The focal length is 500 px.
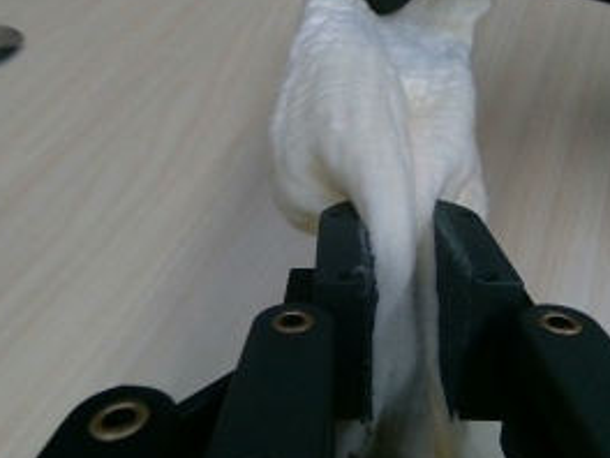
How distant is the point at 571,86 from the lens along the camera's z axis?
318 mm

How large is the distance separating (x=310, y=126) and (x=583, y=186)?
0.214 metres

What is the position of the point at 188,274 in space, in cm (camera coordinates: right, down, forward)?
(-5.7, 2.2, 25.7)

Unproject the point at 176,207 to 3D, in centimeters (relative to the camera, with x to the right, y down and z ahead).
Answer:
(-6.8, -1.2, 27.9)

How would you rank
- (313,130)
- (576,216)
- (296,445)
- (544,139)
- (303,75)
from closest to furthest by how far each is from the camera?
1. (296,445)
2. (313,130)
3. (303,75)
4. (576,216)
5. (544,139)

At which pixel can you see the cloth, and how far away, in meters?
(370,142), 0.115 meters

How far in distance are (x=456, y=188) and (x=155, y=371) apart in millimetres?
162

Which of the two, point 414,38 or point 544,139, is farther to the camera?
point 544,139

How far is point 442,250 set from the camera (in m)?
0.093

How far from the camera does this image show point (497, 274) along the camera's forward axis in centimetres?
7.7

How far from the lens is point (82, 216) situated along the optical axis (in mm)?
278

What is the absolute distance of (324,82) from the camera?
0.138m

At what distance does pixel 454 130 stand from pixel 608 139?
20.9 centimetres

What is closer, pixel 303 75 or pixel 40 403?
pixel 303 75

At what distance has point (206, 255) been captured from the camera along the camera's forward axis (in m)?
0.261

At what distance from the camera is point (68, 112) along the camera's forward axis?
0.322 metres

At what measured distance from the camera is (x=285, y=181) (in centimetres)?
13.4
